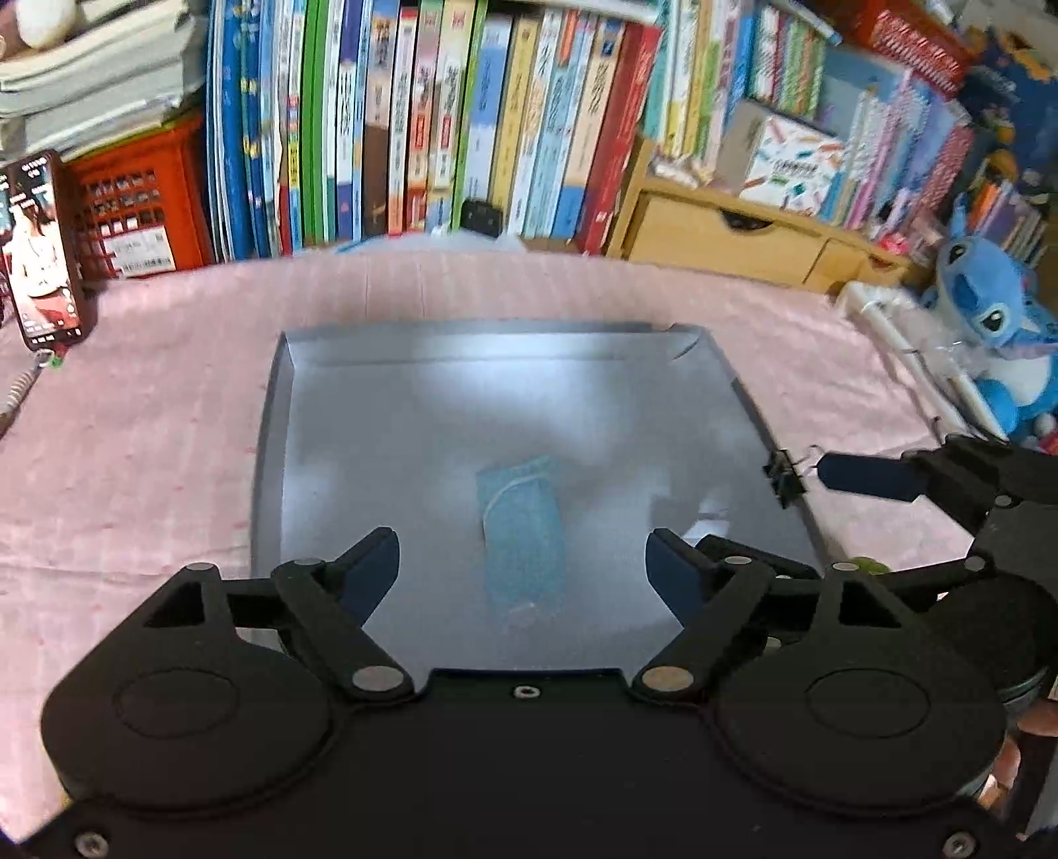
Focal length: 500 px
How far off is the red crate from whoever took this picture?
26.6 cm
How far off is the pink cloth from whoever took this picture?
22.5 cm
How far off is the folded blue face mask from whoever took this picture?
24.7 cm
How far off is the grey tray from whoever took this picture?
25.2 cm
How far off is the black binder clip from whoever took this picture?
26.6 cm
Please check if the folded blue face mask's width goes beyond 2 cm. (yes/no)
yes
